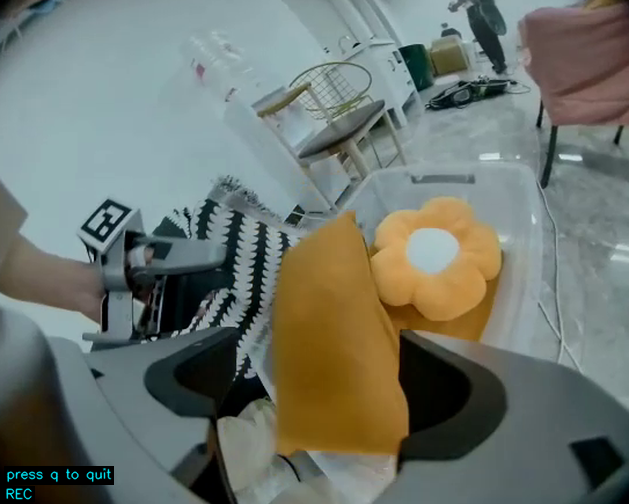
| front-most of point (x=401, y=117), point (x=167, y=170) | point (x=167, y=170) |
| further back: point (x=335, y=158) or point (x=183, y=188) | point (x=335, y=158) |
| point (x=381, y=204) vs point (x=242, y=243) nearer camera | point (x=242, y=243) |
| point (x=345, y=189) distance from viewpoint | 1123 millimetres |
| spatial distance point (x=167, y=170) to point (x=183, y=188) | 130 millimetres |
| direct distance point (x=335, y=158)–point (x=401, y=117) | 895 millimetres |
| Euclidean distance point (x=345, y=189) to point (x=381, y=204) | 641 millimetres |
